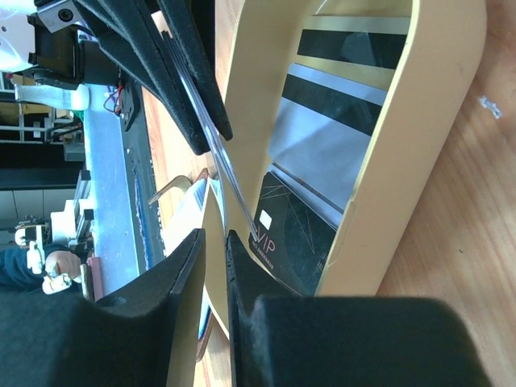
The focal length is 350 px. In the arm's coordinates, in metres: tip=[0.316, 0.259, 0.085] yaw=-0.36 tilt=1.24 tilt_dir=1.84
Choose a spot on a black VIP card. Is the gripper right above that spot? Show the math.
Black VIP card: pixel (291, 249)
Where the gripper would land: (308, 230)
Gap right in the image: about -0.014 m
Gap up in the image: about -0.012 m
Image right, in the arm's axes = (cos(yaw), sin(yaw)) = (cos(-0.36), sin(-0.36)) = (0.936, -0.352)
Image up, in the arm's axes = (-sin(yaw), cos(yaw)) = (0.352, 0.936)
Move = gap right * image right + gap up * image up = -0.014 * (0.936, -0.352) + (-0.012) * (0.352, 0.936) = (-0.017, -0.006) m
Target = tip + move = (0.316, 0.259) + (-0.017, -0.006) = (0.299, 0.253) m
Length of the move = sqrt((-0.017)^2 + (-0.006)^2) = 0.018 m
Lined up (within 0.02 m)? 0.018 < 0.02, so yes
